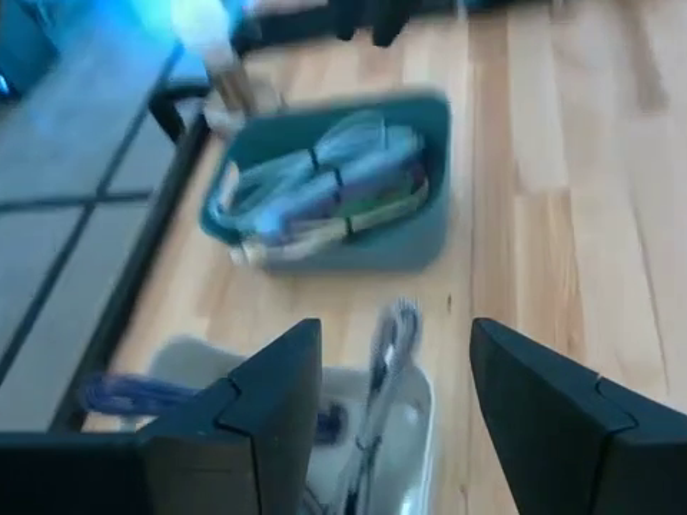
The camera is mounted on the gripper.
> How far are the pincers' tips from the teal bin near x=397, y=248?
I'd put it at 23.0 cm.
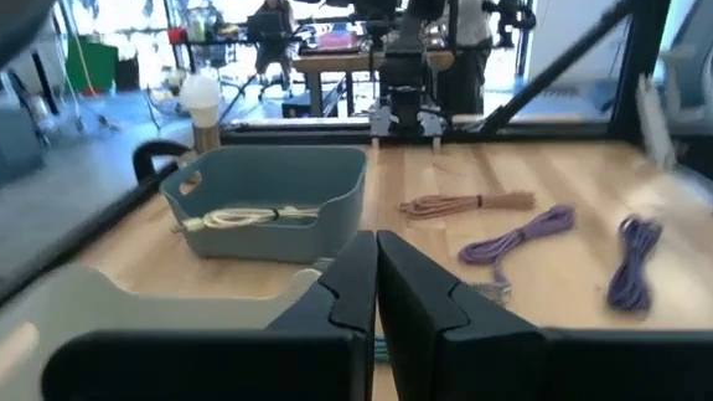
> How far are the pincers' tips from the light grey bin near x=256, y=176?
I'd put it at 42.5 cm.
